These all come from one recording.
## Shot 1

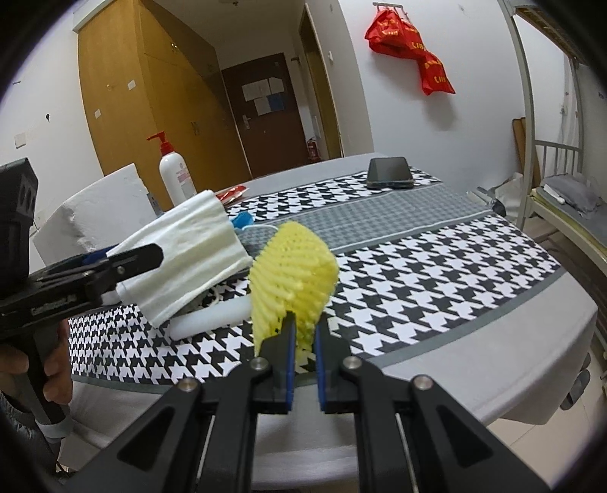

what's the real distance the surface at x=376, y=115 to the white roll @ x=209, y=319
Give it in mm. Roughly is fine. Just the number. 1366
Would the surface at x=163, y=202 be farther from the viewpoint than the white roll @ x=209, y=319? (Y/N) Y.
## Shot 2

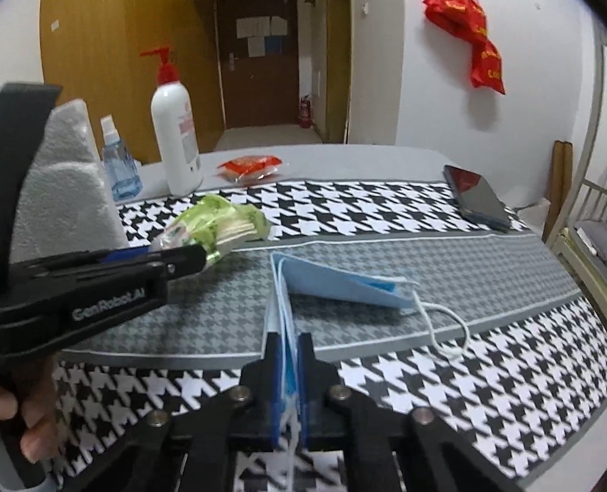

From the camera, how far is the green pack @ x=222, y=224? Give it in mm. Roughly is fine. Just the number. 181
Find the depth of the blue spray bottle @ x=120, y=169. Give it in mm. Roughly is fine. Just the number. 311
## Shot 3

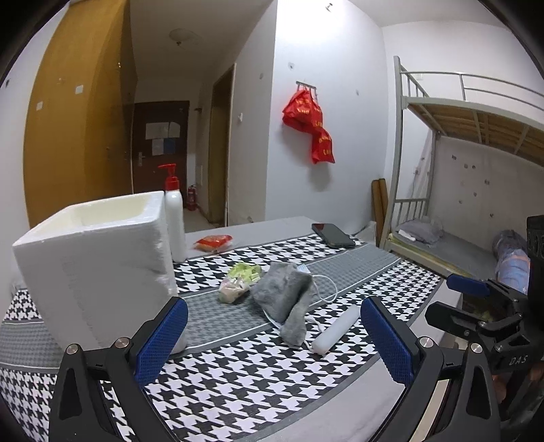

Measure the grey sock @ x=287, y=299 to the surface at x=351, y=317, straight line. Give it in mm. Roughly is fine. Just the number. 98
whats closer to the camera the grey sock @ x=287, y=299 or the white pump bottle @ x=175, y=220 grey sock
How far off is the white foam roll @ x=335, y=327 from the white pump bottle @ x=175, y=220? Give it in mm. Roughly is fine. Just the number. 333
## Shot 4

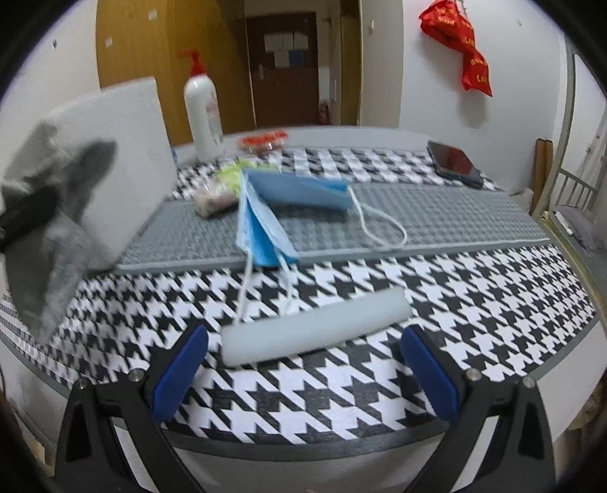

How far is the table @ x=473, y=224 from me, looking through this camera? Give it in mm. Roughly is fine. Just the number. 194
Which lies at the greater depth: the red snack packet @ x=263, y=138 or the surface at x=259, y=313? red snack packet @ x=263, y=138
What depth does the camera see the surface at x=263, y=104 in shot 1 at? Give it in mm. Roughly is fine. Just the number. 3119
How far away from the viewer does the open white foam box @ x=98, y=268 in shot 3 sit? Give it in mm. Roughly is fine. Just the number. 131
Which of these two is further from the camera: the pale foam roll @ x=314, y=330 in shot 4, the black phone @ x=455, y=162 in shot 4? black phone
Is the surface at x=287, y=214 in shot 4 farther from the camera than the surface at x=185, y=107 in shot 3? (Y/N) N.
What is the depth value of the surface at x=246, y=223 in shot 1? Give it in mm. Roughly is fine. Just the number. 250
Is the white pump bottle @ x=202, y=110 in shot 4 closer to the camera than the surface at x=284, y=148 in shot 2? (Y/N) Y.
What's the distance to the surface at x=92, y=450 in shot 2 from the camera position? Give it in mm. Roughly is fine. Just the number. 88
